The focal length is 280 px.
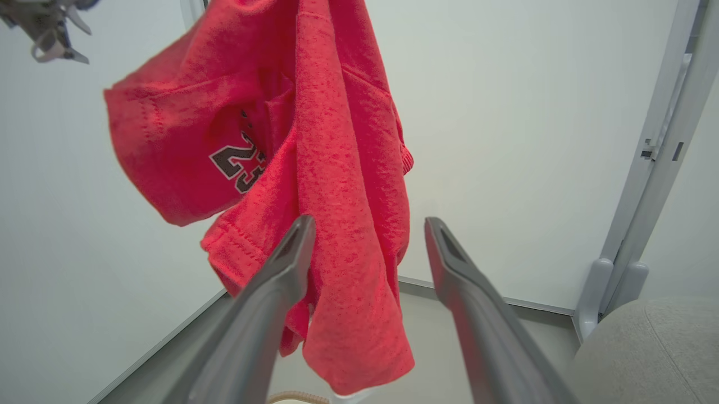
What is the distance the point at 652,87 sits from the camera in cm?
45.5

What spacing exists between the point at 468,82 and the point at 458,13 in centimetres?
12.5

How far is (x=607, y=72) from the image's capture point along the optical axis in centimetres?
47.0

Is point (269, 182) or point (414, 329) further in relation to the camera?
point (414, 329)

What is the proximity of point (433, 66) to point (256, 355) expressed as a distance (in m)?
0.613

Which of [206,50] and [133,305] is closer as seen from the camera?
[206,50]

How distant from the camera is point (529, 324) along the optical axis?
0.705 metres

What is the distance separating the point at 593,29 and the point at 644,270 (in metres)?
0.497

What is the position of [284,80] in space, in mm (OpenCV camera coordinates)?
(-41, -66, 149)

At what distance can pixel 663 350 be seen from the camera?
11.43 inches

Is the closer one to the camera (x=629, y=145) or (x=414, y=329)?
(x=629, y=145)

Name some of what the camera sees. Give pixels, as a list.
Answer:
- hanging red garment (336, 168)

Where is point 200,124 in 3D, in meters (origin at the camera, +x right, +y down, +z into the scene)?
(-0.077, -0.038, 0.133)

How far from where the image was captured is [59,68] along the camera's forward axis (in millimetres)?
406

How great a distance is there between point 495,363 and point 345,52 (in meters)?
0.147

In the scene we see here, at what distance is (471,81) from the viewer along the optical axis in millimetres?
549

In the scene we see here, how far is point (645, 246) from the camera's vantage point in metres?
0.546

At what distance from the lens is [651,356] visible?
29.6cm
